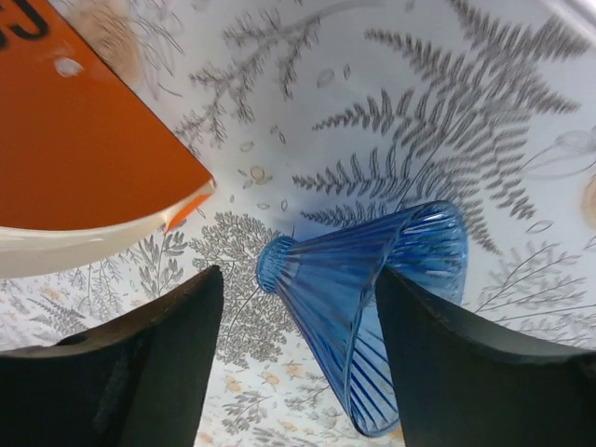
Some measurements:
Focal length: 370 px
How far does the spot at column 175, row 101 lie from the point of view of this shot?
7.0 inches
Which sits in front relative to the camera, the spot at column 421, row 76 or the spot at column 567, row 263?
the spot at column 421, row 76
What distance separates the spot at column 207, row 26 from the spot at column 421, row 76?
3.5 inches
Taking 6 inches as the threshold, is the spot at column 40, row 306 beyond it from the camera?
yep
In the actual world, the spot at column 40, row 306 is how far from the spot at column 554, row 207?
16.6 inches
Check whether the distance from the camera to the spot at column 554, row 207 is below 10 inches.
yep
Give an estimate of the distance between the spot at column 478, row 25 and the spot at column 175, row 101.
5.2 inches
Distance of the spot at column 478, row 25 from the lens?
4.8 inches
